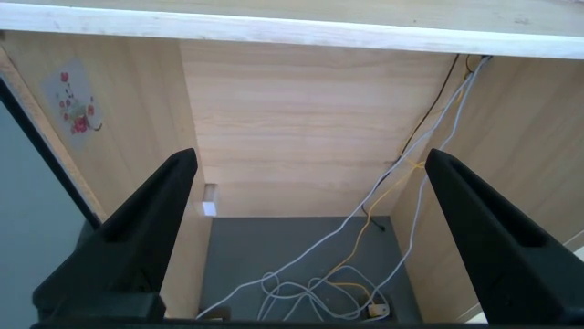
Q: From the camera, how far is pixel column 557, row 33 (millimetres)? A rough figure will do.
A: 215mm
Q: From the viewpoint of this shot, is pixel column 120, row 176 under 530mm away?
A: Yes
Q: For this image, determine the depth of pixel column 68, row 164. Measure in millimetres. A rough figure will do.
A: 307mm
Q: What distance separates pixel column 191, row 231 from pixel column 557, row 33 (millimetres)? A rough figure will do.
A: 846mm
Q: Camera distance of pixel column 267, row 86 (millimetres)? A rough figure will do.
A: 807mm
